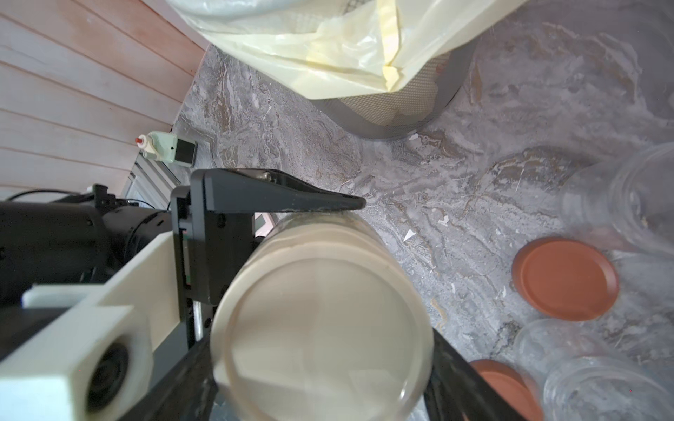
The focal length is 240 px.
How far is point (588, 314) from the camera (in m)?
0.249
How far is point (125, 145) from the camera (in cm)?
57.7
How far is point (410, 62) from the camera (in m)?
0.116
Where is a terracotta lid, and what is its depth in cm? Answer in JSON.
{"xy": [565, 276], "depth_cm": 25.4}
